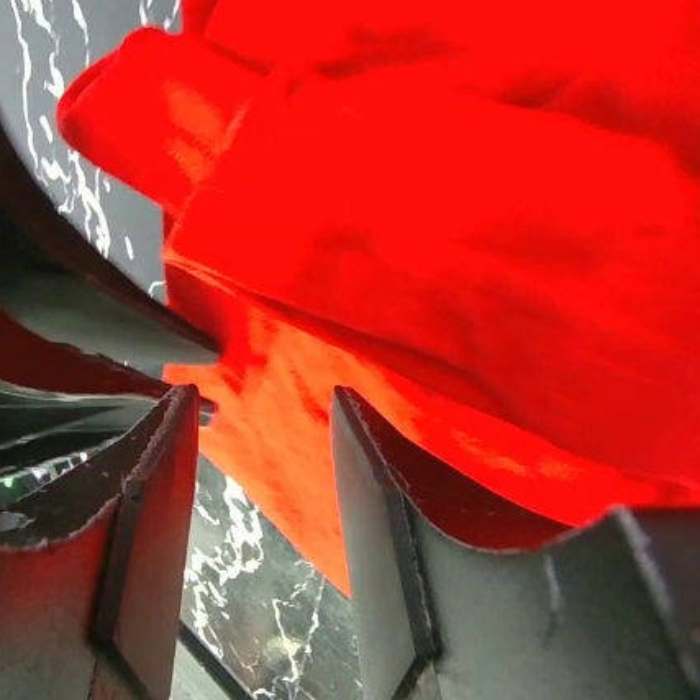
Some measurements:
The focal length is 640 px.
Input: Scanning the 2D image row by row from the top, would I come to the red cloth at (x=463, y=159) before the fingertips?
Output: yes
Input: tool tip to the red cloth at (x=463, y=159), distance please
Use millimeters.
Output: 69
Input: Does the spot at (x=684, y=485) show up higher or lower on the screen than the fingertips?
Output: lower
